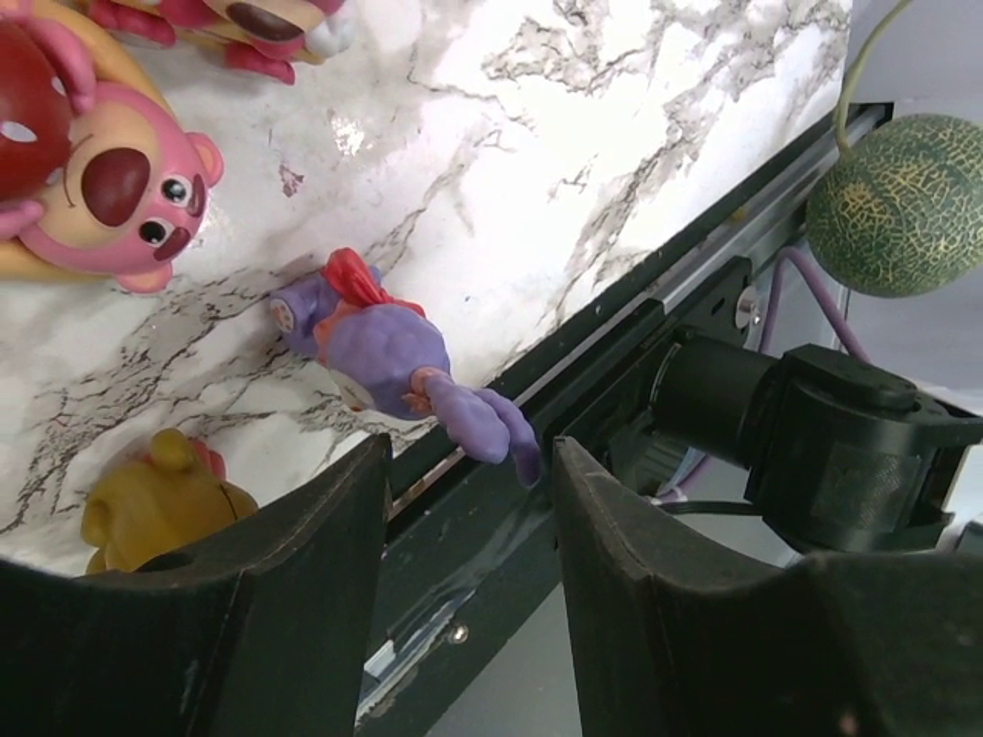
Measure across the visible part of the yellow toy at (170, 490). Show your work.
Actual size: about 3.9 cm
Opposite edges: (82, 535), (223, 464)
Apparent size = sqrt((223 - 82)^2 + (535 - 464)^2) = 158 px
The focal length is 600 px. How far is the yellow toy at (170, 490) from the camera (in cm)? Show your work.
Distance from the camera = focal length * actual size / apparent size = 600 * 3.9 / 158 = 14.8 cm
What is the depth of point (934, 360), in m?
0.590
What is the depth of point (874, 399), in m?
0.254
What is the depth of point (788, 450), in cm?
27.0
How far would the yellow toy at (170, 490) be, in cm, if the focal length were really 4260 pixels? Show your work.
Distance from the camera = focal length * actual size / apparent size = 4260 * 3.9 / 158 = 105.2 cm
